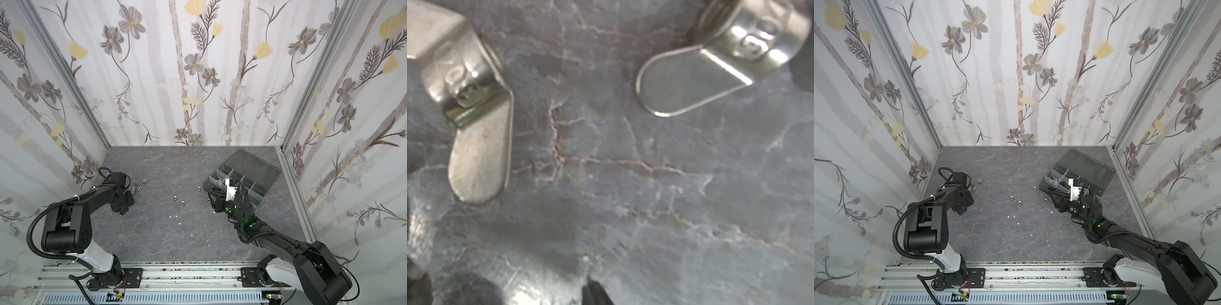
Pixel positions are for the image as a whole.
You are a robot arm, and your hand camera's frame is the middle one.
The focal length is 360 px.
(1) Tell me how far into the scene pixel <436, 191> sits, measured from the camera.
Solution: ~9 cm
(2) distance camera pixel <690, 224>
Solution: ~12 cm
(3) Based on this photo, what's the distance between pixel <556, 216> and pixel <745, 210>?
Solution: ~5 cm
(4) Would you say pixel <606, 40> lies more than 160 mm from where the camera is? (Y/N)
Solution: N
